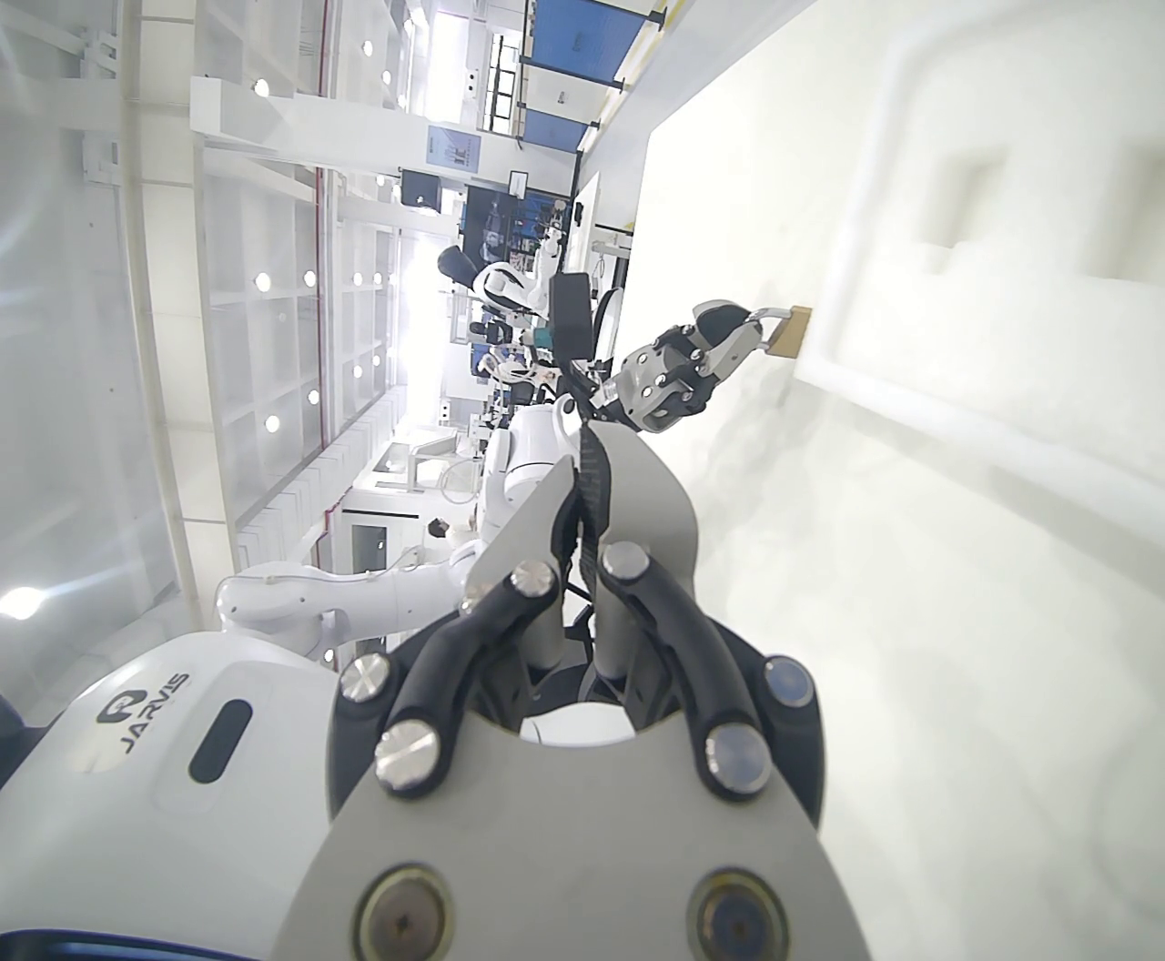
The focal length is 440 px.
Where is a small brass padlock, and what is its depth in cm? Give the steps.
Position in the image: (791, 331)
Endpoints: (779, 357), (797, 306)
Size in the image = sqrt((797 - 779)^2 + (357 - 306)^2) = 54 px
True size: about 4.0 cm
Distance from the camera = focal length * true size / size in the image = 440 * 4.0 / 54 = 32.6 cm
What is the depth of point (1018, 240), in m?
0.172
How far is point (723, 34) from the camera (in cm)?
233.7
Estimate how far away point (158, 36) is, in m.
2.420
